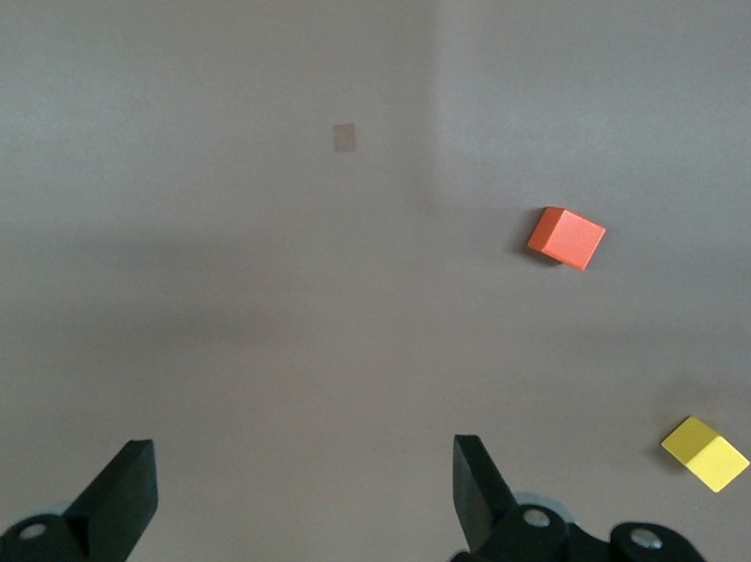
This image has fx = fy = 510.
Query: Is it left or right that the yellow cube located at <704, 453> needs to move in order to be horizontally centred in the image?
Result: left
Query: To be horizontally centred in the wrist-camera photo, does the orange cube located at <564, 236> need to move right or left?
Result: left
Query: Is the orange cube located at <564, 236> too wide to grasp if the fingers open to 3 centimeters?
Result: yes
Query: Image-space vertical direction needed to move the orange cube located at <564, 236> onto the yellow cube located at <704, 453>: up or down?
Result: down
